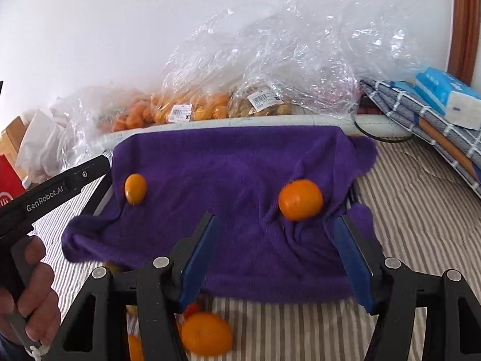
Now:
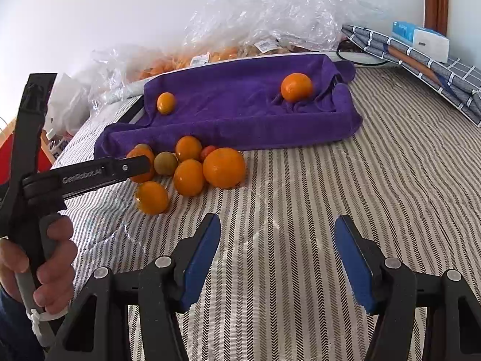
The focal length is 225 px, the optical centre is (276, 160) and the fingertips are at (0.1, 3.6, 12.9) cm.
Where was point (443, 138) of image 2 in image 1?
[468, 264]
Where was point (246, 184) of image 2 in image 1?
[234, 350]
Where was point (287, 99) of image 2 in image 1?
[287, 217]
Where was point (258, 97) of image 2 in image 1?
[249, 198]
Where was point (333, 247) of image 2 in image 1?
out of view
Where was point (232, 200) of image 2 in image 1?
out of view
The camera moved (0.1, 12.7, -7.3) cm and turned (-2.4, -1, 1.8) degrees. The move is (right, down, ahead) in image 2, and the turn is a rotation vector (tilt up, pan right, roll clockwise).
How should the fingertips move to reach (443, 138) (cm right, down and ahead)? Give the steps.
Match in image 1: (468, 264)
Lens distortion: too large to triangulate
Estimated depth ≈ 22.7 cm
Right of the camera ≈ 21.1 cm
Down from the camera ≈ -2.8 cm
From the fingertips = (right, down, depth) - fingertips = (21.1, -2.8, 22.7) - (0.1, 3.6, 12.9) = (21.0, -6.4, 9.8) cm
Between the fingers? no
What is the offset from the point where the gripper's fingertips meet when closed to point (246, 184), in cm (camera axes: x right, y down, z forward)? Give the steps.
Match in image 1: (234, 350)
Lens distortion: too large to triangulate
Estimated depth ≈ 21.2 cm
Right of the camera = (x - centre x) × depth / focal length = (246 - 276) × 21.2 / 225 = -2.8 cm
Down from the camera = (y - centre y) × depth / focal length = (184 - 160) × 21.2 / 225 = 2.3 cm
From the fingertips = (right, down, depth) - fingertips = (-2.8, 2.3, 21.2) - (0.1, 3.6, 12.9) = (-2.9, -1.3, 8.3) cm
Between the fingers? no
